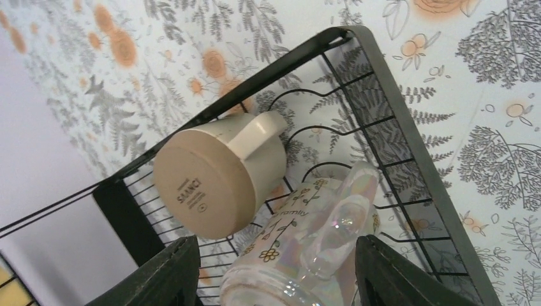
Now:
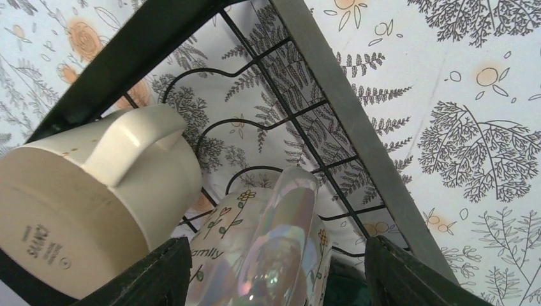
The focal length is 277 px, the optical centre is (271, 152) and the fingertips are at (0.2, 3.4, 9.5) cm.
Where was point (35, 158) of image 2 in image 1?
[200, 136]
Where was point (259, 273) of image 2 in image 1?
[341, 218]
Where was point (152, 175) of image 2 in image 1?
[262, 158]
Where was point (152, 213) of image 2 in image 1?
[260, 183]
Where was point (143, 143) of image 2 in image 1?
[269, 134]
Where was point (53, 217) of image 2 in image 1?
[210, 173]
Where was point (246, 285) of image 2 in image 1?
[334, 222]
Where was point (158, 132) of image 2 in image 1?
[277, 128]
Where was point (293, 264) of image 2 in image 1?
[361, 219]
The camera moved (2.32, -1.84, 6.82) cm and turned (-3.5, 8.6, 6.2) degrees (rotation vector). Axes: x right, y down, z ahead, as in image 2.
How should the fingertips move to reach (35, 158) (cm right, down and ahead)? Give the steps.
Same point in image 1: (200, 136)
Lens distortion: small
With the camera's turn undone = (200, 136) rotated by (3.5, -8.6, -6.2) degrees = (151, 128)
Disparity in x = 151 - 35 = 116 px
Pixels from centre = 151 - 271 = -120 px
Depth = (focal length * move right - pixels from centre * move ahead) / disparity = (277 * 2.32 - (-120) * 6.82) / 116 = (642.64 - (-818.4)) / 116 = 1461.04 / 116 = 12.6 cm
Right of the camera ~ -10.9 cm
Down from the camera ~ 0.3 cm
From the fingertips = (right, down, depth) - fingertips = (-10.9, 0.3, 12.6) - (0.2, 3.4, 9.5) = (-11.1, -3.1, 3.1) cm
Is that point where the fingertips would close? no
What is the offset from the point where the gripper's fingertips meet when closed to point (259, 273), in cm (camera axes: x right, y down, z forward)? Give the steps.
Same point in image 1: (341, 218)
Lens distortion: small
With the camera's turn undone = (341, 218) rotated by (3.5, -8.6, -6.2) degrees = (303, 193)
Disparity in y = 193 - 273 = -80 px
Pixels from centre = 193 - 152 = 41 px
Depth = (focal length * move down - pixels from centre * move ahead) / disparity = (277 * (-1.84) - 41 * 6.82) / (-80) = (-509.68 - 279.62) / (-80) = -789.3 / (-80) = 9.9 cm
Right of the camera = (x - centre x) * depth / focal length = (259 - 271) * 9.9 / 277 = -0.4 cm
Down from the camera = (y - centre y) * depth / focal length = (273 - 152) * 9.9 / 277 = 4.3 cm
From the fingertips = (right, down, depth) - fingertips = (-0.4, 4.3, 9.9) - (0.2, 3.4, 9.5) = (-0.6, 0.9, 0.4) cm
Is that point where the fingertips would close? yes
